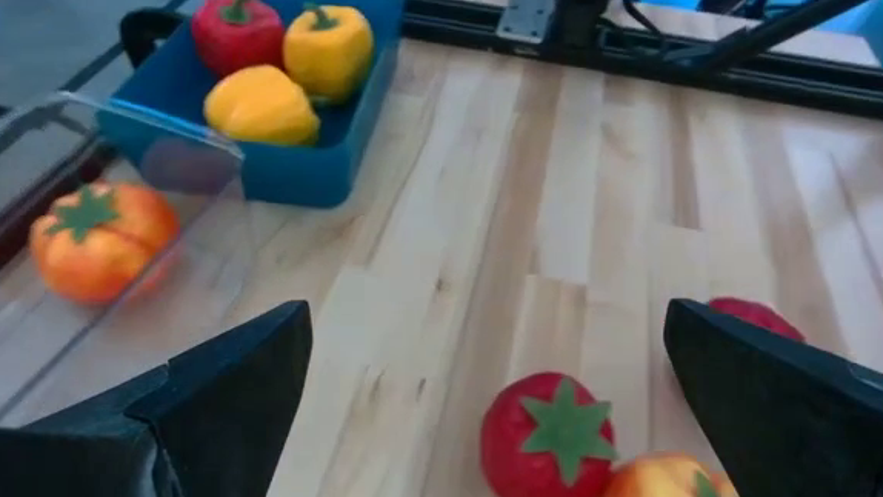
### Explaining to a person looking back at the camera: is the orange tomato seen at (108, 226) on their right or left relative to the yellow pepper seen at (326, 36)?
right

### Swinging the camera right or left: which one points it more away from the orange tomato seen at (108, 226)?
right

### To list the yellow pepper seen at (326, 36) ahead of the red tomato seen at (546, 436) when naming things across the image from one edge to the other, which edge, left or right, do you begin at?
left

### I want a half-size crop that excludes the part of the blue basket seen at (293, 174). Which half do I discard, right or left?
left

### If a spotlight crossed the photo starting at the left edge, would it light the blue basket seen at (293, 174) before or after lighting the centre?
before

